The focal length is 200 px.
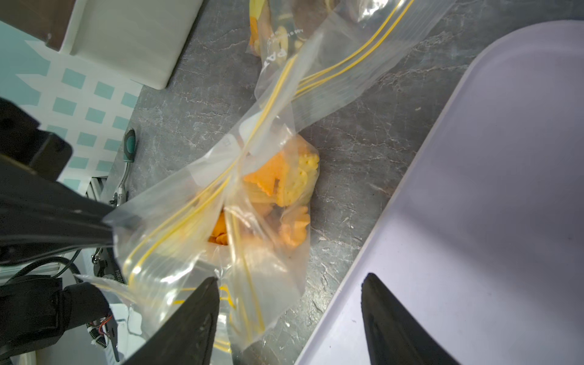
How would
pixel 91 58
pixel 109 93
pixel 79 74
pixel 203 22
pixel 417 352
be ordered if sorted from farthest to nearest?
pixel 109 93 → pixel 79 74 → pixel 203 22 → pixel 91 58 → pixel 417 352

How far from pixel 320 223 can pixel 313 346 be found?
9.9cm

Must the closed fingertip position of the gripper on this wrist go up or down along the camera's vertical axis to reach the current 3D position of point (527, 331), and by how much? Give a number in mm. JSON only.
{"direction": "down", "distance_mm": 31}

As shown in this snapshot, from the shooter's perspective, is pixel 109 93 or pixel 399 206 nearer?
pixel 399 206

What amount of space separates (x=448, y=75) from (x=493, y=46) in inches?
1.01

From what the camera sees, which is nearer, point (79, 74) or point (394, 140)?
point (394, 140)

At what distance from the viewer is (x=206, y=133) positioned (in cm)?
30.2

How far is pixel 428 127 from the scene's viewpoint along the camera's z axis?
0.508 feet

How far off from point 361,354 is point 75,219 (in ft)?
0.652

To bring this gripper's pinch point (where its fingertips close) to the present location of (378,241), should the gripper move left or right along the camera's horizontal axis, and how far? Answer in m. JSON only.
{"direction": "right", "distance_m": 0.072}

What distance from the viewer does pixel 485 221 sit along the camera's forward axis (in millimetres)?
130

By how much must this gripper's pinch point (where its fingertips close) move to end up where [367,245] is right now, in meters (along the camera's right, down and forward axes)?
(0.063, 0.000, 0.068)

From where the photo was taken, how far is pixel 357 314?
0.535ft

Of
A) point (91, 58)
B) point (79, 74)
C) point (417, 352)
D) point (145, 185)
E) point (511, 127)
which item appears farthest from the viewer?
point (79, 74)

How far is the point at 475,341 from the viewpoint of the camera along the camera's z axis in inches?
4.98

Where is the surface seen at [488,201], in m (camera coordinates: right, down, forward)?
(0.129, 0.015, 0.131)

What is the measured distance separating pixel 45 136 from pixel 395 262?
0.240m

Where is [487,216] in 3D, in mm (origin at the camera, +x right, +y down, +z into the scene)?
(128, 24, 130)

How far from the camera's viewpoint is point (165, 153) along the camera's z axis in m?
0.357

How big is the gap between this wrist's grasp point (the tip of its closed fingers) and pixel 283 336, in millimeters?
137

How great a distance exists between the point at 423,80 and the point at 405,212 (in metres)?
0.098

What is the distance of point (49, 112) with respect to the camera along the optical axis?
0.424m

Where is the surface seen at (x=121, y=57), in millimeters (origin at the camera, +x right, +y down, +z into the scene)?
(-249, -167, 306)

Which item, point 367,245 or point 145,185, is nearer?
point 367,245

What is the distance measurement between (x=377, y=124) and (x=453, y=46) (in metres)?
0.072

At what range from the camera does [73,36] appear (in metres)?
0.260

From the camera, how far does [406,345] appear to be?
62 mm
